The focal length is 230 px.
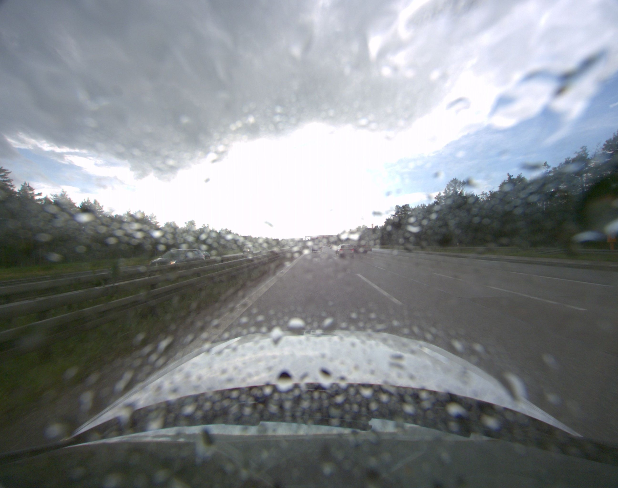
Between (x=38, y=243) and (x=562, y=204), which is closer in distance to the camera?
(x=562, y=204)

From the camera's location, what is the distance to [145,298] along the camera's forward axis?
4527 mm

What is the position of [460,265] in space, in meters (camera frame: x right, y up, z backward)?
(9.06, -1.36, -14.18)

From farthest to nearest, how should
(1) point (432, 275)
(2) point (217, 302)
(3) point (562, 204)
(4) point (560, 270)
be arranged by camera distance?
(3) point (562, 204) → (4) point (560, 270) → (1) point (432, 275) → (2) point (217, 302)

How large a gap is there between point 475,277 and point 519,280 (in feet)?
4.25

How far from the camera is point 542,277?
8.96 metres

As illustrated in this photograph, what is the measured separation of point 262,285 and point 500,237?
4949cm

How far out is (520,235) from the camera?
40.2 m

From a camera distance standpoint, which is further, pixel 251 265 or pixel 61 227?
pixel 61 227

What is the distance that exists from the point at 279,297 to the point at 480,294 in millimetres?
5407

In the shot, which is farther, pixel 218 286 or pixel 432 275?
pixel 432 275

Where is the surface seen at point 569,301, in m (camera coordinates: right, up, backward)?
(5.92, -1.34, -5.35)

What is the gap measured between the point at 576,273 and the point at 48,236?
67.0 meters

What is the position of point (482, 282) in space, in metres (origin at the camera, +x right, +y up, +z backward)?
(5.94, -1.37, -8.12)

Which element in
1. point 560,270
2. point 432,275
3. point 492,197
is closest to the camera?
point 432,275

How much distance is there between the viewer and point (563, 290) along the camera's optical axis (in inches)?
260

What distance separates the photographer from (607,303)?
5147mm

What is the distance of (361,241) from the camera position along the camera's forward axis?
3619 centimetres

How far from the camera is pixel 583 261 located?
48.4 feet

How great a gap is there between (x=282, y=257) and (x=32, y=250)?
52120 millimetres

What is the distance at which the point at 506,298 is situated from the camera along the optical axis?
18.9 feet

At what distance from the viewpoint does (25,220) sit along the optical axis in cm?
3739

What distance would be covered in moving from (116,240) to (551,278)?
69.4m
